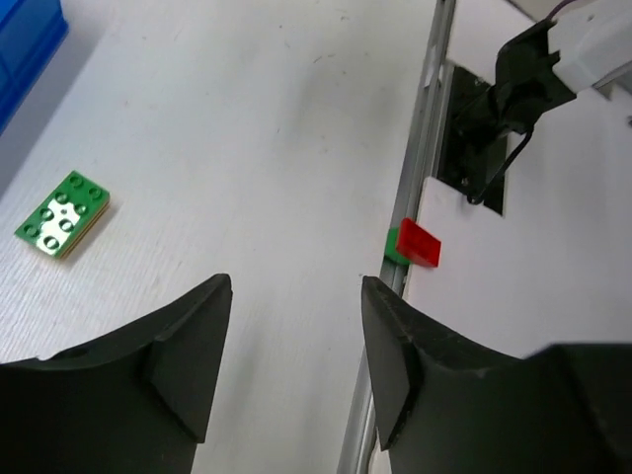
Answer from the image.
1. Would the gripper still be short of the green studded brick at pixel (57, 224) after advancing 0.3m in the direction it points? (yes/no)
No
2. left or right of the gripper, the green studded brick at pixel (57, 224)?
Left
